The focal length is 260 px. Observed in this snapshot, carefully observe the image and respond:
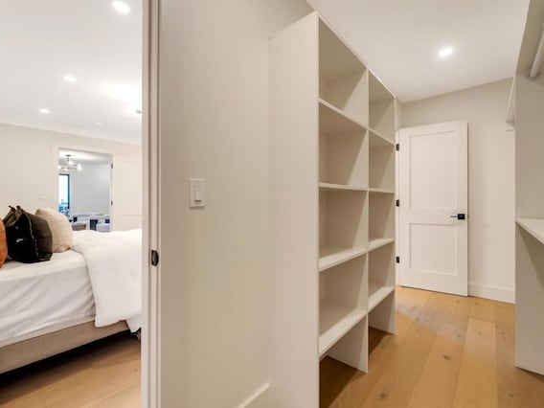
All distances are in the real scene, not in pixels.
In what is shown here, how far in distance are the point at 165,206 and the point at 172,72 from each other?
0.51 m

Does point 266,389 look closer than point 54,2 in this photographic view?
Yes

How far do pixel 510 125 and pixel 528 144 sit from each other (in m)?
1.45

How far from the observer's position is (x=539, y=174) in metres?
1.71

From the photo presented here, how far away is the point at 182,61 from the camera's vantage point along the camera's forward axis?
1046 millimetres

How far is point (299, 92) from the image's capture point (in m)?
1.29

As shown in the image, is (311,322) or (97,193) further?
(97,193)

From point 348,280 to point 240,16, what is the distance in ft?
5.46

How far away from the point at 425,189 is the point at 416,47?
64.9 inches

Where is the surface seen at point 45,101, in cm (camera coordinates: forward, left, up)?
(366, 310, 141)

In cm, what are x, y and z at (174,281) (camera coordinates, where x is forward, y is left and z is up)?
(100, 37, -29)

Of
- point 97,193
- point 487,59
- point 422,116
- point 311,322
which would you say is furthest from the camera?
point 97,193

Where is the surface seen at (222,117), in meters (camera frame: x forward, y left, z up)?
(1.21, 0.23, 0.40)

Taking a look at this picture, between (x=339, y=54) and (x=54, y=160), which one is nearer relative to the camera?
(x=339, y=54)

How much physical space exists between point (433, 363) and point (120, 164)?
20.6 ft

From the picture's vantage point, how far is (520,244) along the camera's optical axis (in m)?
1.76

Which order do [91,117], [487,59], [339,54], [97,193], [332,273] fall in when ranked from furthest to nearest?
[97,193] → [91,117] → [487,59] → [332,273] → [339,54]

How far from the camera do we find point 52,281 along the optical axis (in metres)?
1.74

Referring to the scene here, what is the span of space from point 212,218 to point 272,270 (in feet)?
1.55

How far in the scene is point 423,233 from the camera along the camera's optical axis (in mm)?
3274

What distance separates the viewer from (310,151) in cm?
124

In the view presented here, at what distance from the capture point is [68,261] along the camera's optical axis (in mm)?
1873

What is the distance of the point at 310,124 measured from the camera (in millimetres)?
1241
